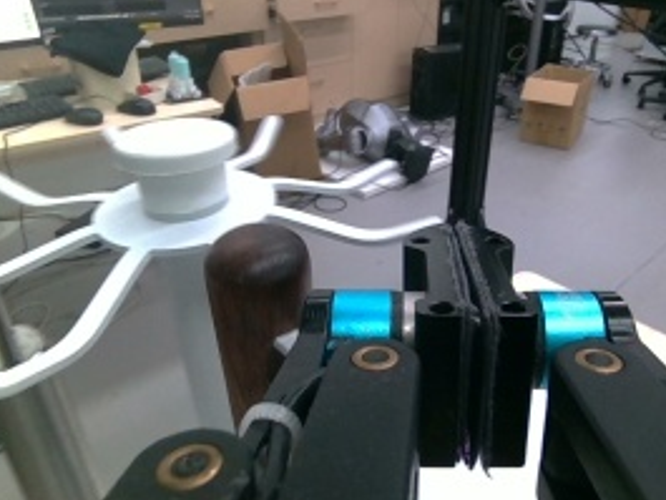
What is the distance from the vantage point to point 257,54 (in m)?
2.544

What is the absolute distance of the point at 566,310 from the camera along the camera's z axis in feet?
0.262

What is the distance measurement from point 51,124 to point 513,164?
2.115 m

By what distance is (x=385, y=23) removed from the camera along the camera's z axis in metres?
3.112

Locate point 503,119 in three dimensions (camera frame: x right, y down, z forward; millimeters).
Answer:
(1085, -831, 3350)

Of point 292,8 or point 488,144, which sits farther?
point 292,8

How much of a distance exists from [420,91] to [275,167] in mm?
1274

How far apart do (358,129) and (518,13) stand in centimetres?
170.3

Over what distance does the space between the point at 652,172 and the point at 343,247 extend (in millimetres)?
1742

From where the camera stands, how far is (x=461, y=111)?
146.1cm

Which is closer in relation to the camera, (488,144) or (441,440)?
(441,440)

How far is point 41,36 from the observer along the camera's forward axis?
157.9cm

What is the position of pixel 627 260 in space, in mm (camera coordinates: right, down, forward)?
(1127, 39, 1970)

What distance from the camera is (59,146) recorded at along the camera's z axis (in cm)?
139.0

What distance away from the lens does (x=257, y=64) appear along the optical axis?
8.374 feet

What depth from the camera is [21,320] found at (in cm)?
180.9

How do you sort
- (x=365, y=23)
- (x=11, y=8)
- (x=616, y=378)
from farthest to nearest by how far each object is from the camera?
(x=365, y=23) > (x=11, y=8) > (x=616, y=378)

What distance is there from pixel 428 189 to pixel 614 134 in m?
1.458

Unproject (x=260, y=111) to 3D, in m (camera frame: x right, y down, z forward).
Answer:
(-0.278, -0.543, 2.183)

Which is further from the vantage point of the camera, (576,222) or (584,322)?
(576,222)

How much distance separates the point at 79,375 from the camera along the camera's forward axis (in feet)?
5.220

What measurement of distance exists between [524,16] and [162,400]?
3.236 meters

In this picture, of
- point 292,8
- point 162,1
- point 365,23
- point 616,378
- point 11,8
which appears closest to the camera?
point 616,378
